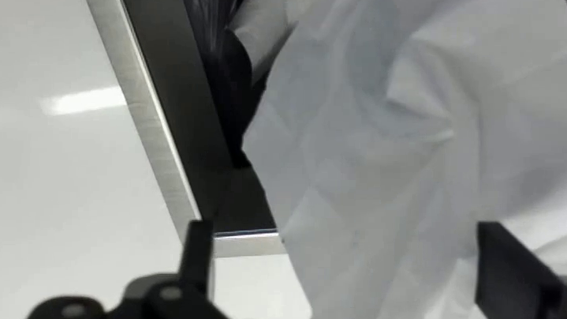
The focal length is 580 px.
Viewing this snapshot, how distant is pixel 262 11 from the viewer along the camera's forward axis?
1.487ft

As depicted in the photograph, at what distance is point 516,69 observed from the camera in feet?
0.533

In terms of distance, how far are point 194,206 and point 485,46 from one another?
0.219m

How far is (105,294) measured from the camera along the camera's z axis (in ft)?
1.315

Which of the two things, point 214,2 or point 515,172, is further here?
point 214,2

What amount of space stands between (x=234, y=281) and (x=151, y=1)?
0.182 metres

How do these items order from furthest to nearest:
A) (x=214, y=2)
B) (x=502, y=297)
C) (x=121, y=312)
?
(x=214, y=2) → (x=502, y=297) → (x=121, y=312)

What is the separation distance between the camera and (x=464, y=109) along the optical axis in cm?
16.1

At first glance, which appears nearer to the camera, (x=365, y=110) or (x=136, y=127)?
(x=365, y=110)

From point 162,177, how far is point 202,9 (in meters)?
0.133

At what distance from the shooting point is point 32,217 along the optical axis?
37.0cm

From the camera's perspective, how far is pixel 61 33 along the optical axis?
29.3 centimetres

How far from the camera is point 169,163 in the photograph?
32.7 centimetres

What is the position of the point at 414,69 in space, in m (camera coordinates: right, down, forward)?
(0.034, -0.024, 0.159)

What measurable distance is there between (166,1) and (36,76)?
0.275 ft

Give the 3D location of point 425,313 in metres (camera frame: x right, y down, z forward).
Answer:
(0.037, 0.041, 0.155)

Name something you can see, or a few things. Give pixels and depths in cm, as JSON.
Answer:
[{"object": "bench", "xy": [24, 177], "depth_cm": 35.1}, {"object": "paper towel", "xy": [434, 121], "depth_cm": 16.0}, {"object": "cutout", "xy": [143, 98], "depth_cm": 30.5}]

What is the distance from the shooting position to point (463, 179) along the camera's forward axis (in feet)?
0.522
